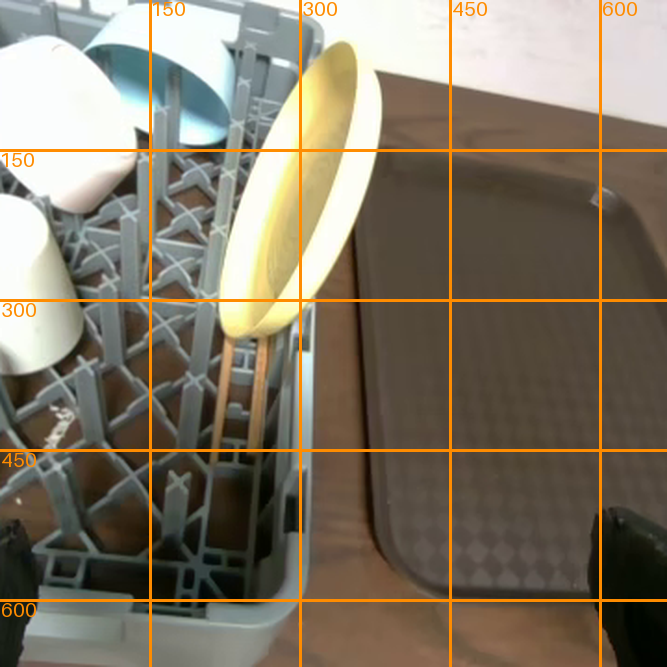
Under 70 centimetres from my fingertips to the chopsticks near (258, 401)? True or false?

true

